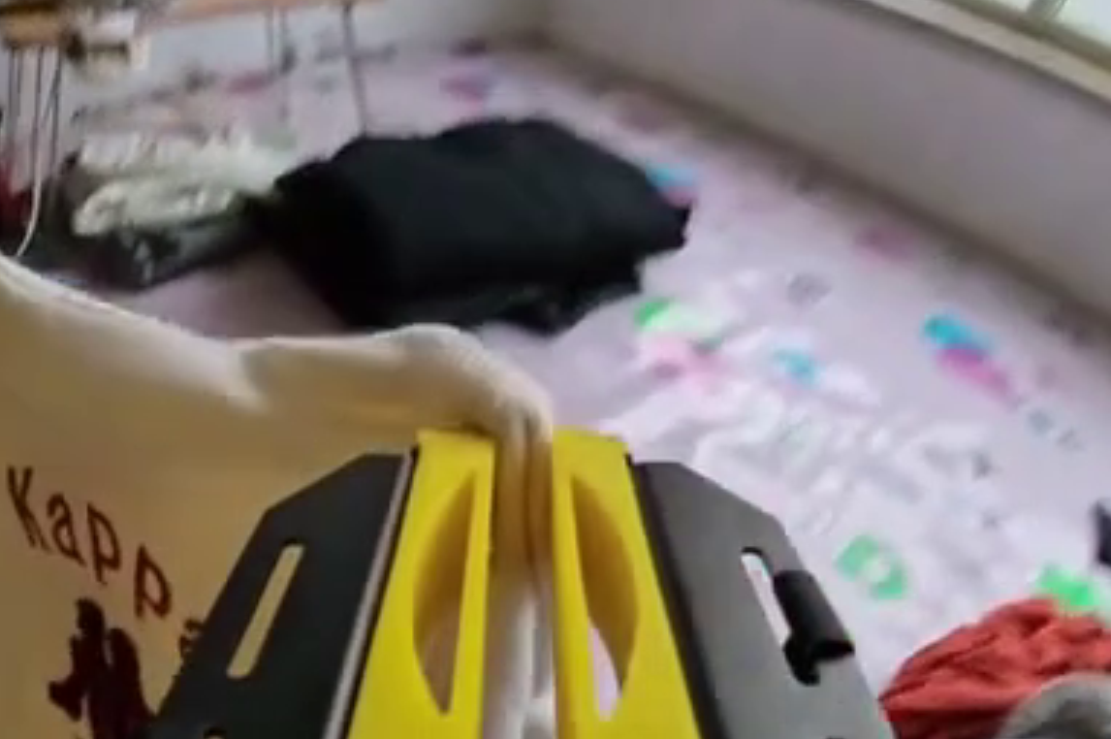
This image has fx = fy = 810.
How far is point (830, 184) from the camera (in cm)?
177.4
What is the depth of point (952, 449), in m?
1.083
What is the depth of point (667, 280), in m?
1.328
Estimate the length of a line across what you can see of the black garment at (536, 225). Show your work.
True size ≈ 65.9 cm
Opposite edges: (269, 225), (684, 225)
Apparent size = 684 - 269 = 415 px
